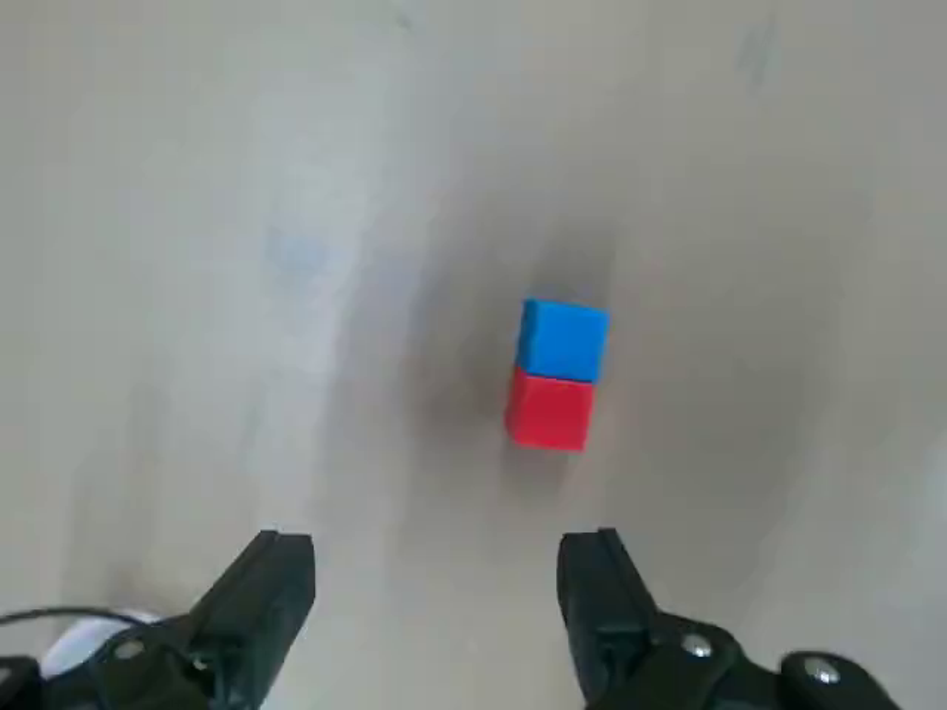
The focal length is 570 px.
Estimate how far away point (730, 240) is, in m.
0.31
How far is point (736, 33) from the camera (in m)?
0.29
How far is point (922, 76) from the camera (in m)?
0.31
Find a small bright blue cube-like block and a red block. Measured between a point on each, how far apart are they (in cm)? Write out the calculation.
Small bright blue cube-like block: pixel (560, 333), depth ≈ 26.9 cm
Red block: pixel (548, 410), depth ≈ 27.2 cm
Gap across the image ≈ 3.7 cm
Depth gap = 27.2 − 26.9 = 0.3 cm
Straight-line distance = √(gap across the image² + depth gap²) = √(3.7² + 0.3²) = 3.7 cm
